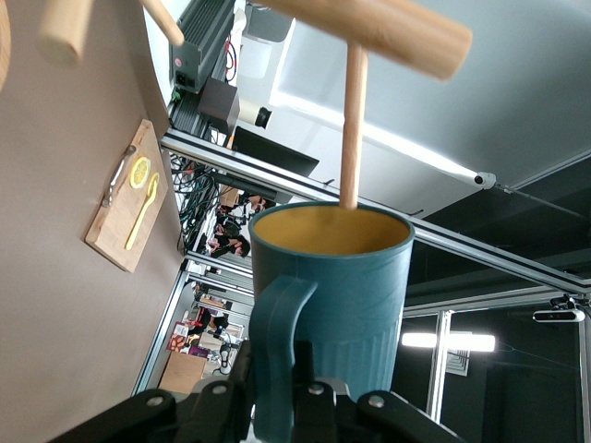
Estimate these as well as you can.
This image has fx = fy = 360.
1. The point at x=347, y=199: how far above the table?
0.268 m.
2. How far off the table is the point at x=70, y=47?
0.163 m.
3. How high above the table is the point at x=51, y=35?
0.159 m.
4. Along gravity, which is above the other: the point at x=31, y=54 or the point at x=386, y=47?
The point at x=386, y=47.
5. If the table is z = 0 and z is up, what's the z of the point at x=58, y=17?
0.158 m.
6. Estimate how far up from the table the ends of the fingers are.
0.257 m.
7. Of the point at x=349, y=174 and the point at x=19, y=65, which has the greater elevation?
The point at x=349, y=174.
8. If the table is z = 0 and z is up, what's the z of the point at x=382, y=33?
0.250 m.
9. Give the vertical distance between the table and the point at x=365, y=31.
0.243 m.
